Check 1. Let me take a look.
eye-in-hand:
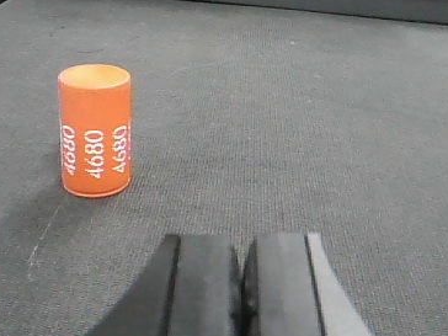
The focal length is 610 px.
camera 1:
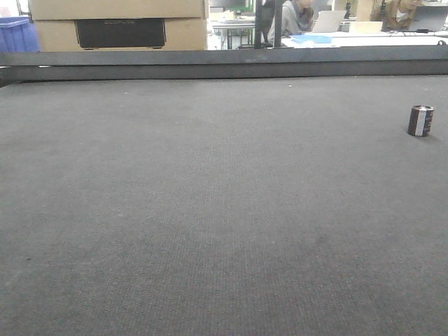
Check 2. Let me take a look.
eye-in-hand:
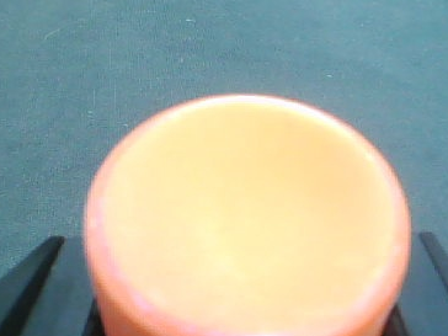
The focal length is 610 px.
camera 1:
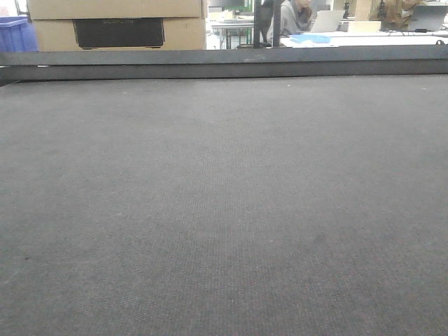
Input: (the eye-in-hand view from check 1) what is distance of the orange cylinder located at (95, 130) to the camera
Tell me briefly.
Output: Maybe 391 millimeters.
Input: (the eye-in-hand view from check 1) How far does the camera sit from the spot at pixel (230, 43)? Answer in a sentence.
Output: It's about 735 millimeters away.
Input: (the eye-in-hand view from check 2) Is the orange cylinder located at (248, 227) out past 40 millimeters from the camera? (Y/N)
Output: Y
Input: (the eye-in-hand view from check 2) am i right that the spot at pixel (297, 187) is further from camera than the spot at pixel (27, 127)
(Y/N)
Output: N
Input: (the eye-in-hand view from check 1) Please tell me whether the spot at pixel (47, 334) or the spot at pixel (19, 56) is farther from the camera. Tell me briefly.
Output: the spot at pixel (19, 56)
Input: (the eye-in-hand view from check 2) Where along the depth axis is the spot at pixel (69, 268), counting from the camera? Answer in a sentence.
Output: It's 105 millimeters away.
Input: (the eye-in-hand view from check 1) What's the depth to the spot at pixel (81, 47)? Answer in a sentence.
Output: Its depth is about 682 millimeters.
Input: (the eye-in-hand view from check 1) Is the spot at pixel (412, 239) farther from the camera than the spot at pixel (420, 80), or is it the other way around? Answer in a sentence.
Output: The spot at pixel (420, 80) is the more distant one.
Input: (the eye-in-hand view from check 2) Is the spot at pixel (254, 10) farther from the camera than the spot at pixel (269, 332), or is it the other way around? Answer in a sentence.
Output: That would be the spot at pixel (254, 10).
